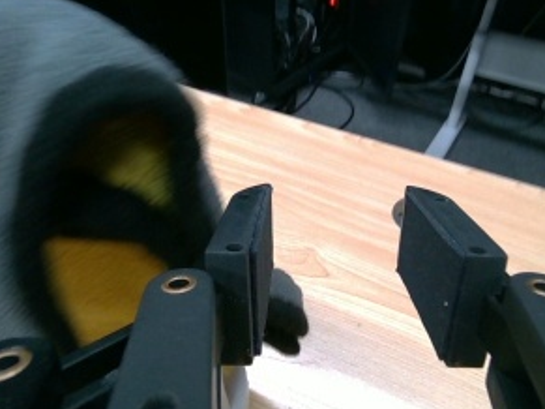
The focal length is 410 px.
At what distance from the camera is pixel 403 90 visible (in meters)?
1.773

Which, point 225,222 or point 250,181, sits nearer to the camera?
point 225,222

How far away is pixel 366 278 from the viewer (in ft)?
0.905

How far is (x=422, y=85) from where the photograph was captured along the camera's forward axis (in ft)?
5.764

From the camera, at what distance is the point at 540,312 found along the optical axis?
60 millimetres

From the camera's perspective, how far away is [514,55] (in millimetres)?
1260

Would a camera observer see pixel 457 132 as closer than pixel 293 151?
No

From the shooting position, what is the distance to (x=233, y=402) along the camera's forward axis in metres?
0.191

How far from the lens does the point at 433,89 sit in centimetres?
177.3

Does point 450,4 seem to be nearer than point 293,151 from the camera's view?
No

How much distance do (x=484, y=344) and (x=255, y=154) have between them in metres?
0.324

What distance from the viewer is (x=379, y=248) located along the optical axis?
295 mm

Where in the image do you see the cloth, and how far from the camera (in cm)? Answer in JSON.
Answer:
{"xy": [0, 151], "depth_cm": 9.9}

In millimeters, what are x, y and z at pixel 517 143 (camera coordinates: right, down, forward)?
(914, -227, 1441)

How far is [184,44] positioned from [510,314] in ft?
5.104

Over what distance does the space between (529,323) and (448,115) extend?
1.741 metres

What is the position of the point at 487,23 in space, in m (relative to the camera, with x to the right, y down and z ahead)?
(0.682, -0.573, 1.233)

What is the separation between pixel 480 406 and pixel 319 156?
0.788 ft
